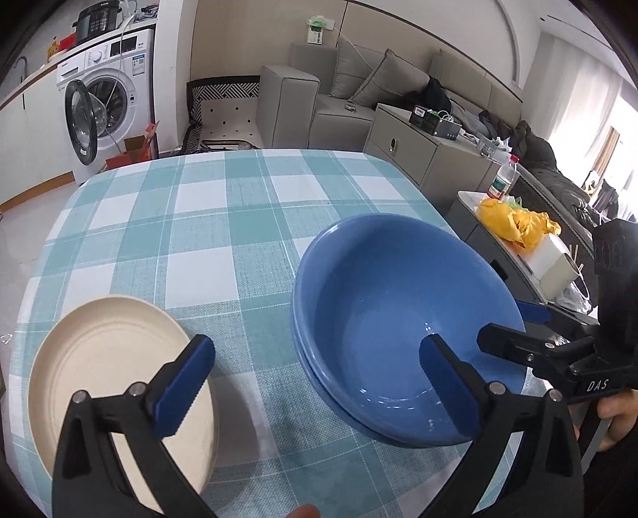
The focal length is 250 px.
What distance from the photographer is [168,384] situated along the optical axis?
6.7 centimetres

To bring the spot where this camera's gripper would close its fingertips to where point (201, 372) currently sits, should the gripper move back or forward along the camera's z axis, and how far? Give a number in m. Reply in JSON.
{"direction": "back", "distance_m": 0.041}

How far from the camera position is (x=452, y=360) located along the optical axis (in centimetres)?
8.4

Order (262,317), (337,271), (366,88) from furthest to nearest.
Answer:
(366,88) → (262,317) → (337,271)

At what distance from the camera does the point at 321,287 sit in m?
0.156

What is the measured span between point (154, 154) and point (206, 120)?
61.8 cm

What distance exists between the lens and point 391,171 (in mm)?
483

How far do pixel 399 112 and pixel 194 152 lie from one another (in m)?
1.164

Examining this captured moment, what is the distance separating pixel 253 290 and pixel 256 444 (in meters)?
0.146

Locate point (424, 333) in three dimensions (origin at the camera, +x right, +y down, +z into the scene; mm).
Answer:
(92, 59, 190)

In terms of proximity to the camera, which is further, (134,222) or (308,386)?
(134,222)

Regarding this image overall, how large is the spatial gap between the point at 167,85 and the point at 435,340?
1.452 meters

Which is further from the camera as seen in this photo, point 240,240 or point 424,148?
point 424,148

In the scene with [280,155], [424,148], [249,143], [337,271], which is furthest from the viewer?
[249,143]

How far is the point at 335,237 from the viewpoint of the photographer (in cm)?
16.4

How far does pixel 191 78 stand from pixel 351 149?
1276 mm

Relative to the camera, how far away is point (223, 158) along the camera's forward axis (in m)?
0.400

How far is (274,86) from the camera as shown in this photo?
0.972m

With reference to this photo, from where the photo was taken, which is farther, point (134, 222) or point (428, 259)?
point (134, 222)

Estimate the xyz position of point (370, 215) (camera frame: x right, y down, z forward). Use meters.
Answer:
(0.040, -0.037, 0.178)

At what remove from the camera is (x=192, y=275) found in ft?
0.767

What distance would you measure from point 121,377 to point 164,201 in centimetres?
25.6

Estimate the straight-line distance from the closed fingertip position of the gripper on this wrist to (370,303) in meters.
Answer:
0.078

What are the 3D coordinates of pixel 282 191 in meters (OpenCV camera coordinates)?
(-0.052, -0.111, 0.357)

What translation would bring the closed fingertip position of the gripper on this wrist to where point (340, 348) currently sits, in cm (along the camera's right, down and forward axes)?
(1.7, 2.6, 3.9)

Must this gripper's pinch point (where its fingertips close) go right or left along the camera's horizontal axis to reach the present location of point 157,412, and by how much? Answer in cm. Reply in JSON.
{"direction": "left", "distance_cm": 5.1}

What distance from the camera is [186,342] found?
5.94 inches
